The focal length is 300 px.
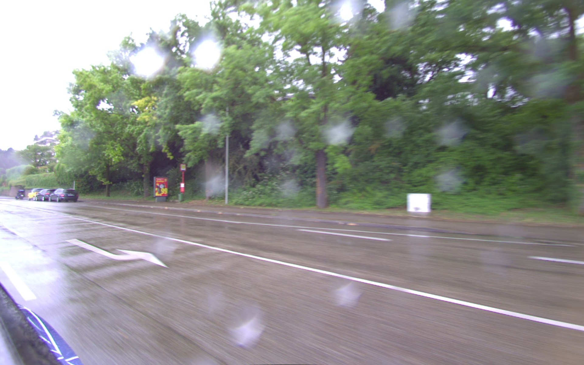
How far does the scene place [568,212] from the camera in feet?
38.2

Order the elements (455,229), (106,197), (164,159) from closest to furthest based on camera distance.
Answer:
(455,229)
(164,159)
(106,197)

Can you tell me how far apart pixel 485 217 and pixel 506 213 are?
1.42 metres

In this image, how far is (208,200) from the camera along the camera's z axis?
2435cm

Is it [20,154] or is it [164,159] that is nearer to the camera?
[164,159]

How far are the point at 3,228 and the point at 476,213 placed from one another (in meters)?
19.0

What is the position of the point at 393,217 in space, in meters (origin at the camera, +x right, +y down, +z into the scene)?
(4.76, 1.59, 13.59)

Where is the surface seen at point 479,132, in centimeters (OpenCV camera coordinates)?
(1019, -253, 1614)

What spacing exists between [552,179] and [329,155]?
398 inches

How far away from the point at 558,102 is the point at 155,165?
33394mm

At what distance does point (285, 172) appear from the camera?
23866mm

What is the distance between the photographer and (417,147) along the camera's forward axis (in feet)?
55.1

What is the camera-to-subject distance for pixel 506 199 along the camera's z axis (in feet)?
46.4

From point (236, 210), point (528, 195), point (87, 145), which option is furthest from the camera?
point (87, 145)

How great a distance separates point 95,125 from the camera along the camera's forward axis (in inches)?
985

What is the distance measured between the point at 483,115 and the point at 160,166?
30236 mm

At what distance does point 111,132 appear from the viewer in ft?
87.1

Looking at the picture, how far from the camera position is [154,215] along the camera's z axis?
16.0 metres

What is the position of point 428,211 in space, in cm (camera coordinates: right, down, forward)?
(606, 126, 1304)

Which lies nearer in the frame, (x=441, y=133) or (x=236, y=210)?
(x=441, y=133)

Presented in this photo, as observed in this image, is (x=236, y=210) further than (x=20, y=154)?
No

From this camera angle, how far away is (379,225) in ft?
38.3

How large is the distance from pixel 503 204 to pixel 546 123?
4552 millimetres
